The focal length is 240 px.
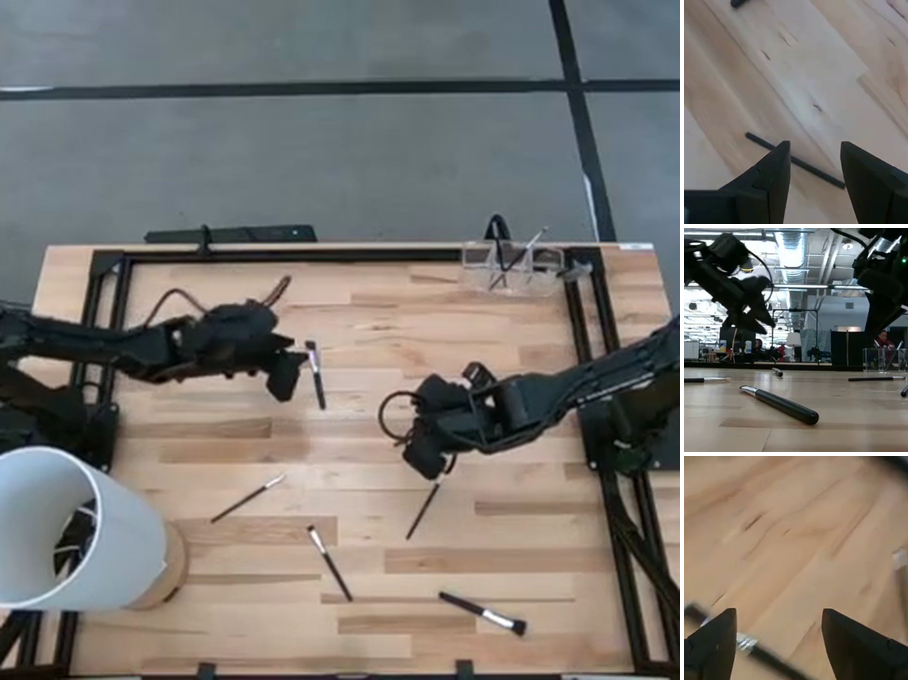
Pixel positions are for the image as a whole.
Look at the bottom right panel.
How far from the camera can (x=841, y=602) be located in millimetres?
273

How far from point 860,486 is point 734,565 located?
0.290m

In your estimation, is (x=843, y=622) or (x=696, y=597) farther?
(x=696, y=597)

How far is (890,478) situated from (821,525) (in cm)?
24.8

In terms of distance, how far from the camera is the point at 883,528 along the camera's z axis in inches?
15.38

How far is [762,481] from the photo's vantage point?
334 mm

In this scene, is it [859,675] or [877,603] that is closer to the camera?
[859,675]

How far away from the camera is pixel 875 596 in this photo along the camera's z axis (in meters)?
0.301

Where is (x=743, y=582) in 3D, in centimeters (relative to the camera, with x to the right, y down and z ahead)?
(-5.3, 1.5, 23.3)

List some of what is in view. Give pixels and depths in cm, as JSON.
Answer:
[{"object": "silvery ferrule", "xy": [746, 642], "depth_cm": 20.1}]

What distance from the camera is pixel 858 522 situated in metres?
0.373

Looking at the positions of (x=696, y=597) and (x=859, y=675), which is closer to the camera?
(x=859, y=675)

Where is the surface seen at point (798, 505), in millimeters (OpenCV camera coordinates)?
(1, -85, 336)

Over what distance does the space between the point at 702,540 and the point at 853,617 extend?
0.181 metres

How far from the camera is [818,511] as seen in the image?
348 millimetres

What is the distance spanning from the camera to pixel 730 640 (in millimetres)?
85

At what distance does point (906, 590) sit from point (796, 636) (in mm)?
178

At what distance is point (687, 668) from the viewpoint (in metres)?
0.053
